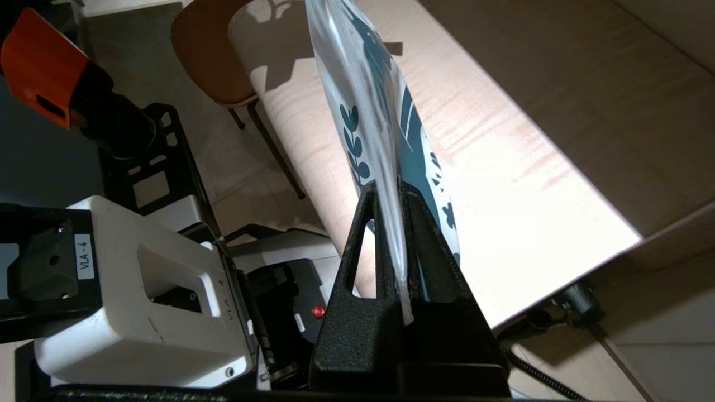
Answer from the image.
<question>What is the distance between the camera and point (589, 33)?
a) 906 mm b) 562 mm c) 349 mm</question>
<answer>c)</answer>
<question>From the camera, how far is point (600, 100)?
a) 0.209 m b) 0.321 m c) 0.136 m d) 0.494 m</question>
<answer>b)</answer>
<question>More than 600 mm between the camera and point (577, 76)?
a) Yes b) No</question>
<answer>b)</answer>
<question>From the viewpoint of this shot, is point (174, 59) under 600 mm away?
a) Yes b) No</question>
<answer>b)</answer>
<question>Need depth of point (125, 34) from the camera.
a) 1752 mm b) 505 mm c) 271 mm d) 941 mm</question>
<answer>a)</answer>
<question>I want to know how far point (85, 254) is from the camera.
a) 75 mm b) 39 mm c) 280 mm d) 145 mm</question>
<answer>c)</answer>
